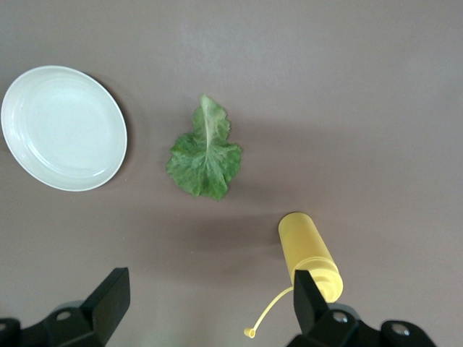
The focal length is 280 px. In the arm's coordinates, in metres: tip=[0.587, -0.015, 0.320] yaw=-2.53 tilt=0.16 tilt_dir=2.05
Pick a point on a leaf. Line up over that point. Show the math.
Leaf: pixel (203, 164)
Going straight down, the gripper lands at: (228, 158)
Error right in the image: about -0.041 m
Error up in the image: about -0.007 m
Image right, in the arm's axes = (cos(yaw), sin(yaw)) = (cos(-2.53), sin(-2.53)) = (-0.819, -0.574)
Image up, in the arm's axes = (-sin(yaw), cos(yaw)) = (0.574, -0.819)
Move = error right * image right + error up * image up = -0.041 * (-0.819, -0.574) + (-0.007) * (0.574, -0.819) = (0.030, 0.029) m
New position = tip + move = (0.587, -0.015) + (0.030, 0.029) = (0.617, 0.014) m
Length of the move = sqrt(0.030^2 + 0.029^2) = 0.042 m
Lined up already (within 0.02 m)? 0.042 >= 0.02, so no
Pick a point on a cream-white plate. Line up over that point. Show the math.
Cream-white plate: pixel (63, 126)
Going straight down, the gripper lands at: (228, 158)
Error right in the image: about -0.271 m
Error up in the image: about 0.058 m
Image right, in the arm's axes = (cos(yaw), sin(yaw)) = (cos(-2.53), sin(-2.53)) = (-0.819, -0.574)
Image up, in the arm's axes = (-sin(yaw), cos(yaw)) = (0.574, -0.819)
Move = error right * image right + error up * image up = -0.271 * (-0.819, -0.574) + 0.058 * (0.574, -0.819) = (0.255, 0.108) m
New position = tip + move = (0.587, -0.015) + (0.255, 0.108) = (0.842, 0.093) m
Length of the move = sqrt(0.255^2 + 0.108^2) = 0.277 m
Lined up already (within 0.02 m)? 0.277 >= 0.02, so no
